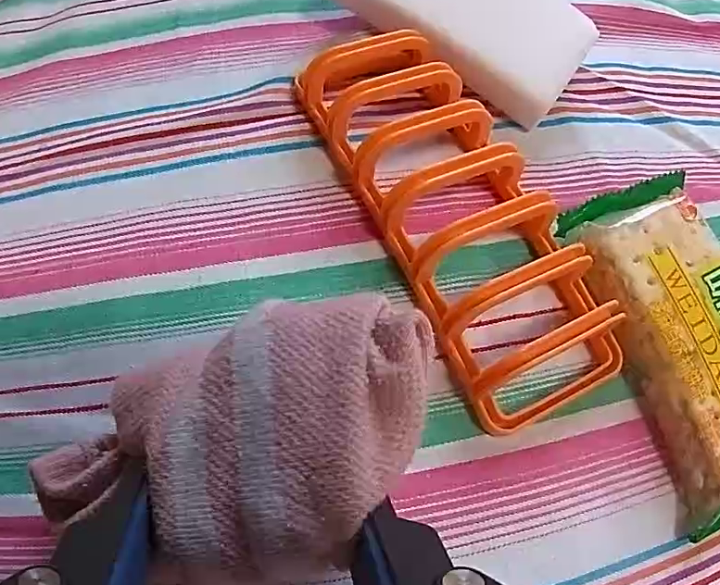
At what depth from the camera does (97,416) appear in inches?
5.39

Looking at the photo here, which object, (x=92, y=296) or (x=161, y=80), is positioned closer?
(x=92, y=296)

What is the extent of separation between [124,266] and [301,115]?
0.08 metres

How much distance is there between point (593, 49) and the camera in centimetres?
21.4

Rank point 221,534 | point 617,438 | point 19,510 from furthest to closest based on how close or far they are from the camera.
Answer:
1. point 617,438
2. point 19,510
3. point 221,534

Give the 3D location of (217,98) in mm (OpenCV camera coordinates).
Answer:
(-48, -69, 187)

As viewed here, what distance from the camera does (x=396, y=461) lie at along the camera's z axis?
4.05 inches

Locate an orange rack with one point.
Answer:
(473, 231)

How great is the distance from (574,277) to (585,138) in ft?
0.21

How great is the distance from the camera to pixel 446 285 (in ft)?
0.53

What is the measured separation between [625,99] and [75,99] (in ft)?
0.70

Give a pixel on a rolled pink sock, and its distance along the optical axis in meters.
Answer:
(279, 426), 0.098 meters

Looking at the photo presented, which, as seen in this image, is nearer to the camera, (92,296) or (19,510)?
(19,510)

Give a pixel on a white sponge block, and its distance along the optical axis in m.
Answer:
(455, 9), 0.181 m

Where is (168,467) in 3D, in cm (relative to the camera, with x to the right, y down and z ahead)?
(-3.4, 3.2, 9.6)

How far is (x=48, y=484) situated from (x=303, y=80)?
0.481ft

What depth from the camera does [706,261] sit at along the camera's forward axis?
154mm

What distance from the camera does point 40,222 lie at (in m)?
0.16

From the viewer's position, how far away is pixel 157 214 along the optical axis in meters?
0.17

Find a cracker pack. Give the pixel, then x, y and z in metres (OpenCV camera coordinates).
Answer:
[687,342], at (0.095, 0.013, 0.144)

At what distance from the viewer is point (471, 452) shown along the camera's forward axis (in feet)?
0.47
